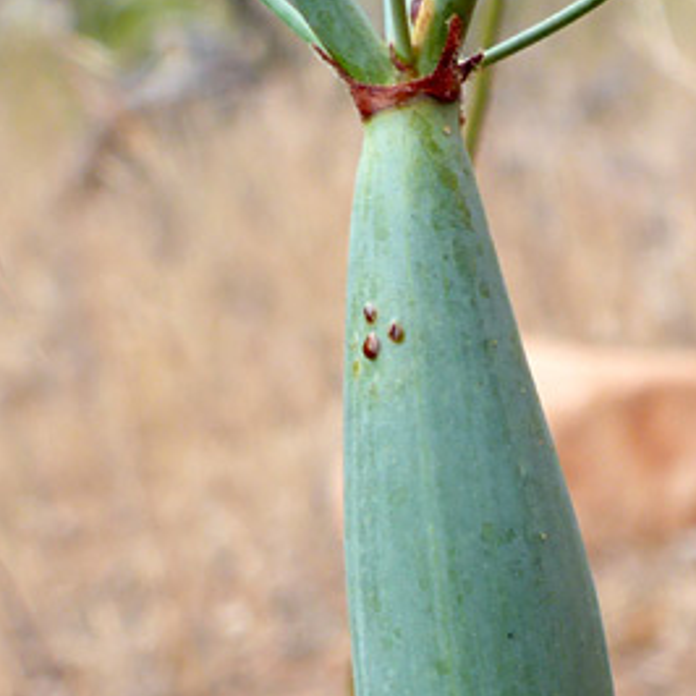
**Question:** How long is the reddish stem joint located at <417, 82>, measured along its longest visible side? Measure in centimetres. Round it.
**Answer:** 1 cm end to end.

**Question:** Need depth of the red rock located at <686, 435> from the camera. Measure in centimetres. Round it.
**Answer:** Its depth is about 104 cm.

